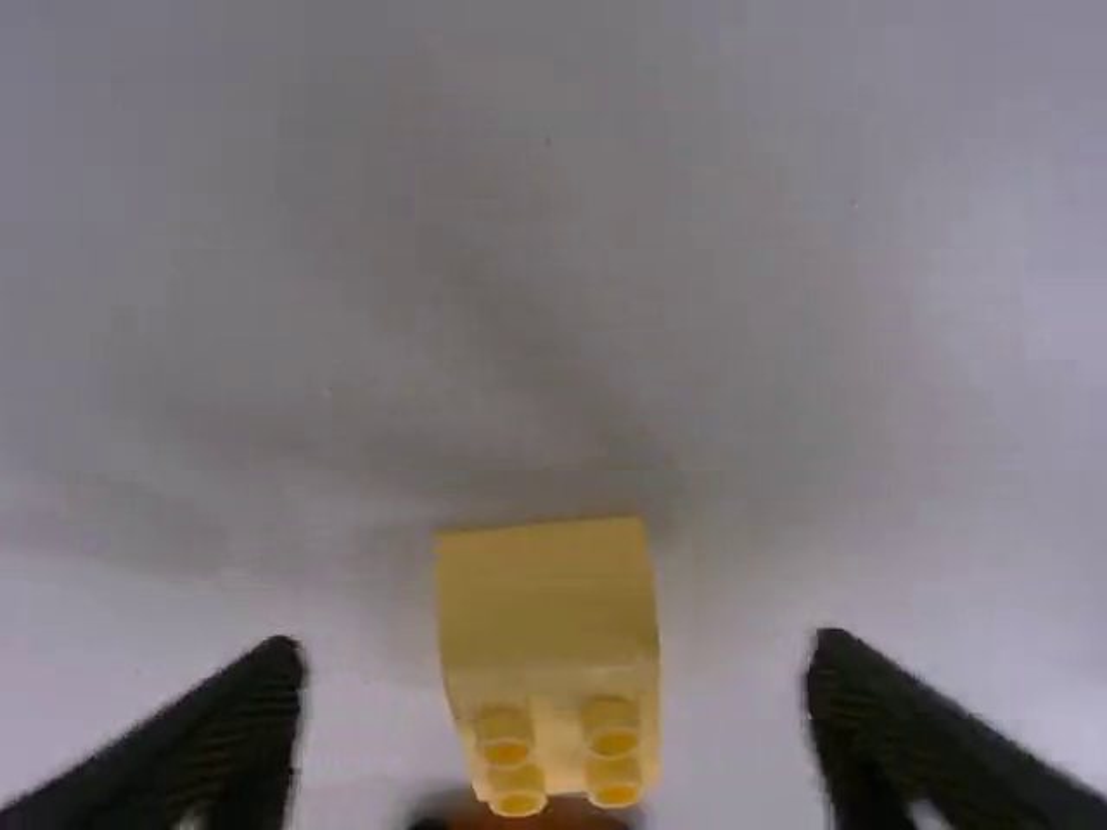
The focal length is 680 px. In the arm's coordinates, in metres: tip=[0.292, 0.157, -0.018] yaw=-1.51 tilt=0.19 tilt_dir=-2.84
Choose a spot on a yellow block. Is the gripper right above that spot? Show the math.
Yellow block: pixel (547, 607)
Going straight down, the gripper lands at: (560, 671)
Error right in the picture ≈ -0.002 m
Error up in the picture ≈ 0.008 m
Picture right, in the arm's axes = (cos(yaw), sin(yaw)) = (cos(-1.51), sin(-1.51)) = (0.061, -0.998)
Picture up, in the arm's axes = (-sin(yaw), cos(yaw)) = (0.998, 0.061)
Move = error right * picture right + error up * picture up = -0.002 * (0.061, -0.998) + 0.008 * (0.998, 0.061) = (0.008, 0.002) m
Goal = tip + move = (0.292, 0.157) + (0.008, 0.002) = (0.300, 0.159) m
Length of the move = sqrt(0.008^2 + 0.002^2) = 0.008 m
Lined up (within 0.02 m)? 0.008 < 0.02, so yes
